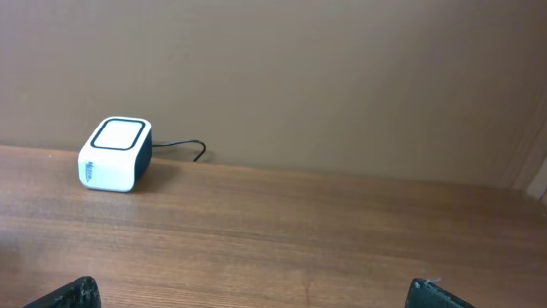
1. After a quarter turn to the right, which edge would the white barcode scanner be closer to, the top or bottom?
top
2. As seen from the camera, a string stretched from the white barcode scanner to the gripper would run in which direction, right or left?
right
